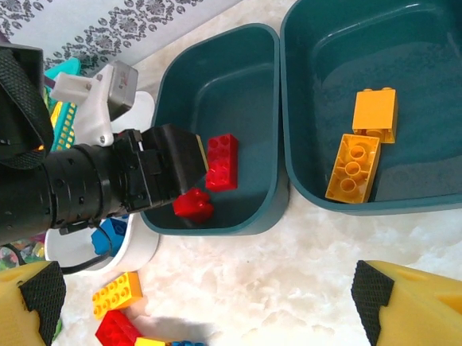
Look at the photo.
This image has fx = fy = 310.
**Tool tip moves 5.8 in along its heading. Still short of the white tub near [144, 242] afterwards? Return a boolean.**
true

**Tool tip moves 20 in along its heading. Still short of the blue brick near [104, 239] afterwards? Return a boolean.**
false

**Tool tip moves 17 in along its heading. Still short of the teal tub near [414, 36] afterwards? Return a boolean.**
false

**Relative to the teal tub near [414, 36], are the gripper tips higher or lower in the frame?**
lower

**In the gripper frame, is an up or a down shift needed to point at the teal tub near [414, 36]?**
up

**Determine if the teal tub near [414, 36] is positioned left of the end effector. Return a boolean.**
false

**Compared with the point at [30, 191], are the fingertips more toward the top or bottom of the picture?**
bottom

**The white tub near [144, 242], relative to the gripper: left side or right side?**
left

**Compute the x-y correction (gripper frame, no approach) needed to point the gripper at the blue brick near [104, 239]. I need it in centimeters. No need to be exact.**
13 left; 20 down

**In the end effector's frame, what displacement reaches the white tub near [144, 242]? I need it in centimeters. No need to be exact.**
7 left; 17 down; 21 forward

